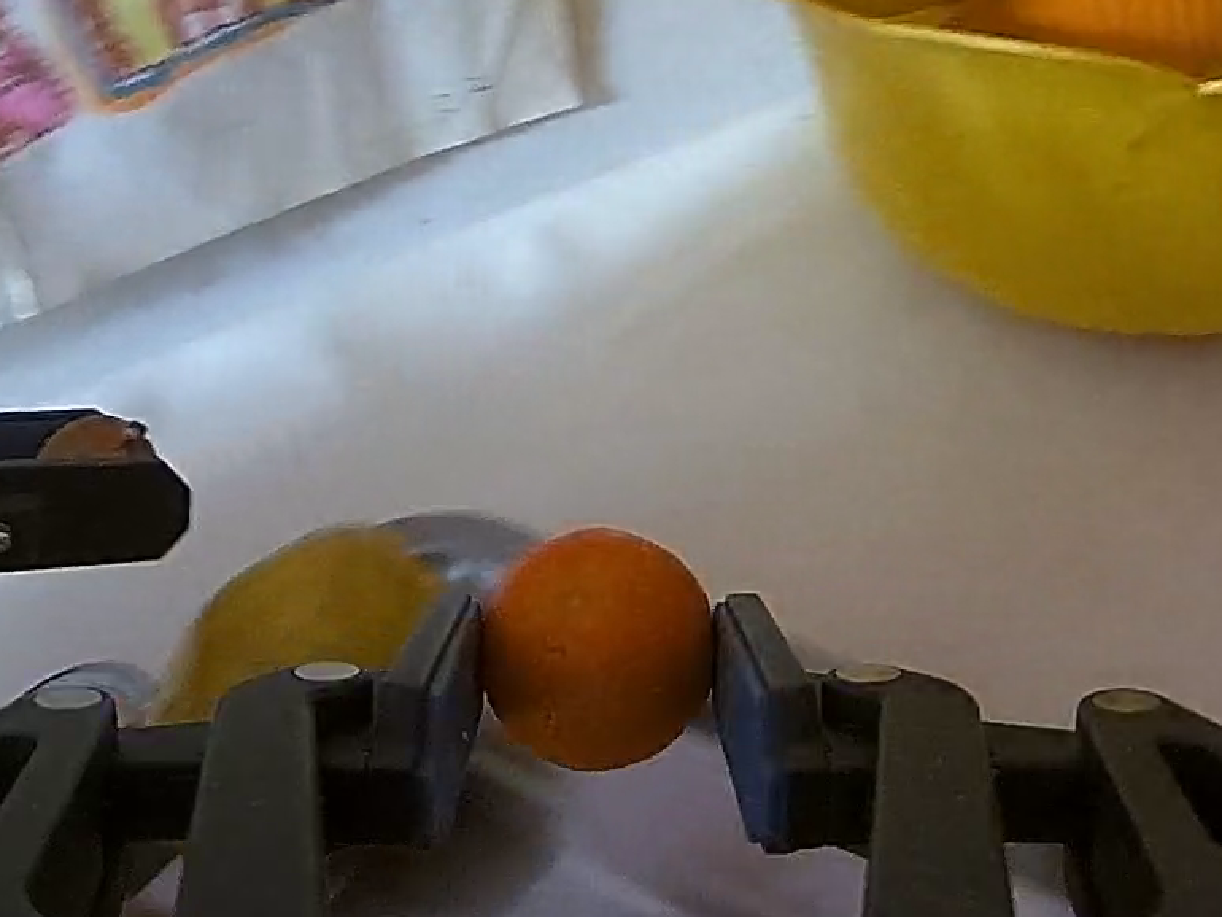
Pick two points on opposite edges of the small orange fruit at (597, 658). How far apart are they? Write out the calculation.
Actual size ≈ 3.0 cm
Edge pixels: (597, 528), (597, 769)
Size in the image = 769 - 528 = 241 px
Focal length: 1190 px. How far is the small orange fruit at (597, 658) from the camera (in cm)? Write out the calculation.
Depth = focal length · actual size / size in the image = 1190 · 3.0 / 241 = 14.8 cm
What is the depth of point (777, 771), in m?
0.099
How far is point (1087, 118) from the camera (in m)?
0.204
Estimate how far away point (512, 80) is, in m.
0.352
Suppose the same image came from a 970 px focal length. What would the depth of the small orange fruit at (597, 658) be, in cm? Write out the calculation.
Depth = focal length · actual size / size in the image = 970 · 3.0 / 241 = 12.1 cm
